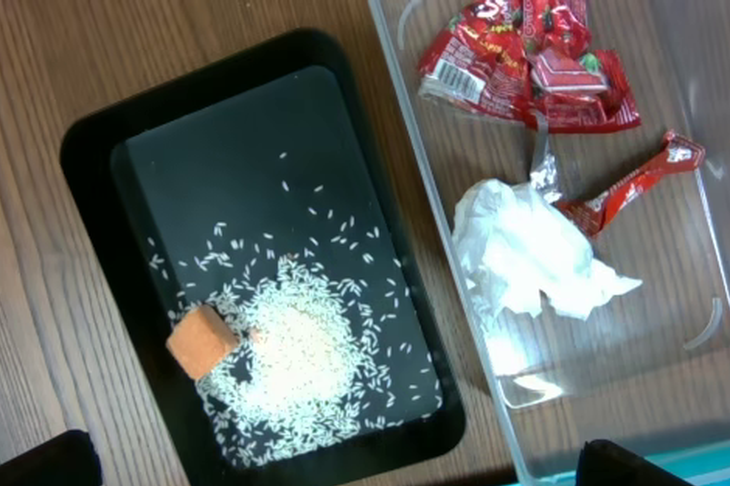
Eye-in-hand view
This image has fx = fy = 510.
how much to nudge the hand left or right for the black tray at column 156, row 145
(A) right: 12 cm
(B) left: 12 cm
B
How far away along the pointing direction is the black tray from the gripper fingertips?
(A) 27 cm
(B) 15 cm
A
